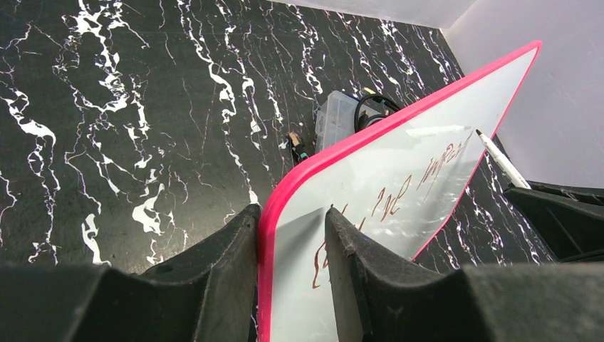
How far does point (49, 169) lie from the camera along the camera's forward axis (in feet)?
0.991

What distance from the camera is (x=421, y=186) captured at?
0.265m

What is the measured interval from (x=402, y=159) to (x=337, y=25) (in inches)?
20.93

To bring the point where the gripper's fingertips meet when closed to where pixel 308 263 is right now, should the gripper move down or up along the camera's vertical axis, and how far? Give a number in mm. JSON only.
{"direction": "down", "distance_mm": 32}

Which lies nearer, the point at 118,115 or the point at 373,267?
the point at 373,267

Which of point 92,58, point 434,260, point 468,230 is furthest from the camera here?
point 468,230

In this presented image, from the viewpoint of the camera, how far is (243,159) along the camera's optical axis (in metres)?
0.412

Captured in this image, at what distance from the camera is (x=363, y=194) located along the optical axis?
0.583 feet

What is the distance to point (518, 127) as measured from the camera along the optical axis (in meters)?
0.789

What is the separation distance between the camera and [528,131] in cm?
77.3

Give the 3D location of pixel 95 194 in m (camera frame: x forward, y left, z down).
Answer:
(0.313, 0.207, 0.021)

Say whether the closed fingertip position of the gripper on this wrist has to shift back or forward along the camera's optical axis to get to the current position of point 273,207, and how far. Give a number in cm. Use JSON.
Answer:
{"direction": "back", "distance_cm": 2.8}

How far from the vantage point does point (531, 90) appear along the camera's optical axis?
0.753 m

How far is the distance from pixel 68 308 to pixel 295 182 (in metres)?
0.093

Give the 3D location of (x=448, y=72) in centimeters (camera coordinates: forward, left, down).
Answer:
(79.7, -39.6, -26.5)

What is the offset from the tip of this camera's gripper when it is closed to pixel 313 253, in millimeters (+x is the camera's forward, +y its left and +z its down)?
(18, -12, 25)

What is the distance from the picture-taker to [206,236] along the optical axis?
13.84 inches

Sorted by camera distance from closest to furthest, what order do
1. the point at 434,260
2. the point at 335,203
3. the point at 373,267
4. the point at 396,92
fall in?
the point at 373,267, the point at 335,203, the point at 434,260, the point at 396,92

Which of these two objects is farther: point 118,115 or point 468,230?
point 468,230

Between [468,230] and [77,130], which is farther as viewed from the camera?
[468,230]

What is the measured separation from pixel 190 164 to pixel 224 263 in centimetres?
31.7

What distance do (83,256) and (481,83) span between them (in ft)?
1.250

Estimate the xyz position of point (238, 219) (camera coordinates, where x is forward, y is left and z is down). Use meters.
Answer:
(0.119, 0.022, 0.018)

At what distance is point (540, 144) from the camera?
756 millimetres

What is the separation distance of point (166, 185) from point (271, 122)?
177 mm

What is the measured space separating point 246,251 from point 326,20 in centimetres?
62.2

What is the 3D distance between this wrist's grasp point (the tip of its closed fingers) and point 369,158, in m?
0.048
